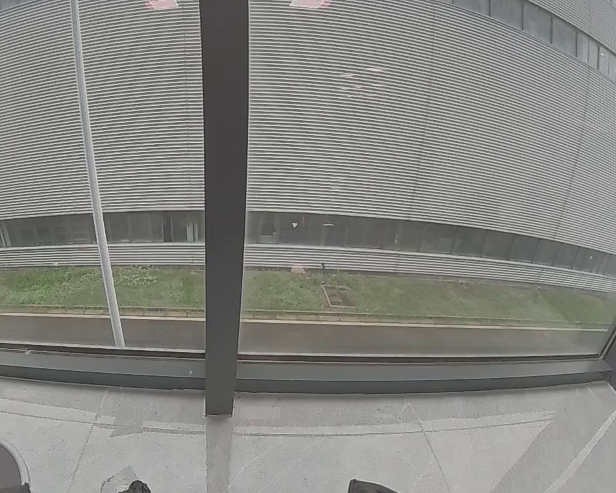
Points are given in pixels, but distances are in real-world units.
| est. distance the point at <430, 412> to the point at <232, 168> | 30 inches |
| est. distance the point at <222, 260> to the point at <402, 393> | 24 inches |
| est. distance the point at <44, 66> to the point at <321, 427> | 38 inches |
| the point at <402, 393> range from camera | 34 inches |
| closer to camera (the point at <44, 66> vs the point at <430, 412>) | the point at <44, 66> |
